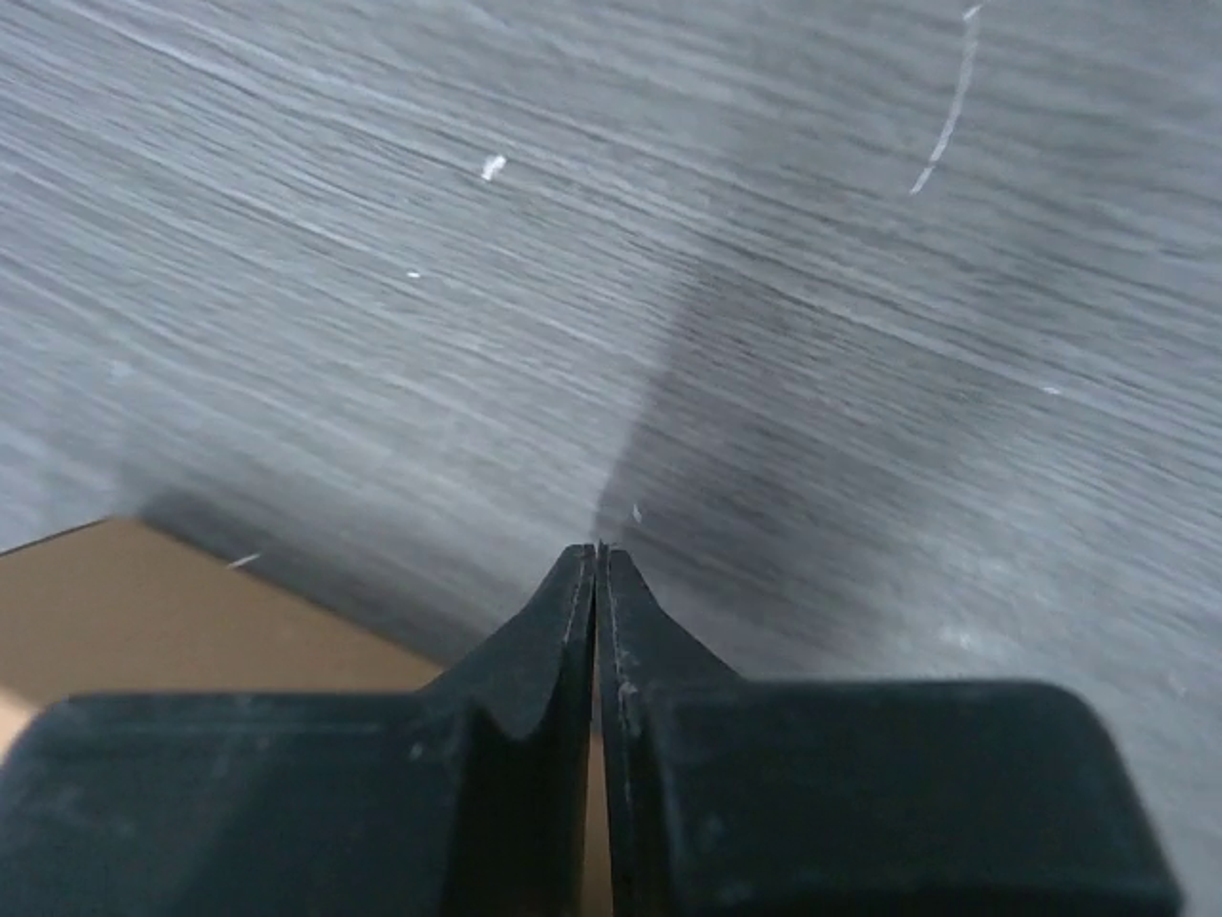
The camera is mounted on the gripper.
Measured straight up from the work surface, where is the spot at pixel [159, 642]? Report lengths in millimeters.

38

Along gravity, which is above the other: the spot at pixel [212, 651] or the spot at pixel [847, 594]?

spot at pixel [212, 651]

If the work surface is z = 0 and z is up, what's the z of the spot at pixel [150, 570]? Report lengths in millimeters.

20

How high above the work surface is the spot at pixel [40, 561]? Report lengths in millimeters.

34

